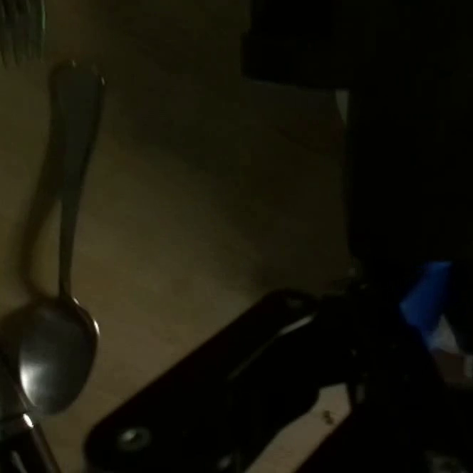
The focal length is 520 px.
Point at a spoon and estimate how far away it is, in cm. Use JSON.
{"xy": [59, 340], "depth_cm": 29.9}
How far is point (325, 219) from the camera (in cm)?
29.5
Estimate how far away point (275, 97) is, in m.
0.28
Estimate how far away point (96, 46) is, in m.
0.27
